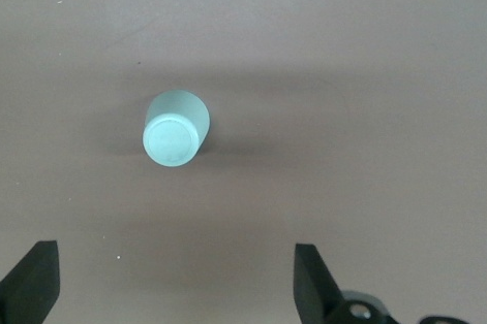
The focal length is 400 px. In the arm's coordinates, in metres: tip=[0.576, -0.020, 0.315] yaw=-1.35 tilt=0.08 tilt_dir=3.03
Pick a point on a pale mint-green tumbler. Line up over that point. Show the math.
Pale mint-green tumbler: pixel (175, 128)
Where the gripper would land: (201, 111)
Error right in the picture ≈ -0.025 m
Error up in the picture ≈ -0.006 m
Picture right, in the arm's axes = (cos(yaw), sin(yaw)) = (cos(-1.35), sin(-1.35)) = (0.219, -0.976)
Picture up, in the arm's axes = (-sin(yaw), cos(yaw)) = (0.976, 0.219)
Move = error right × picture right + error up × picture up = -0.025 × (0.219, -0.976) + (-0.006) × (0.976, 0.219) = (-0.011, 0.023) m
New position = tip + move = (0.576, -0.020) + (-0.011, 0.023) = (0.565, 0.003) m
Distance to move = √((-0.011)² + 0.023²) = 0.025 m
Lined up before moving (within 0.02 m)? 0.025 ≥ 0.02, so no
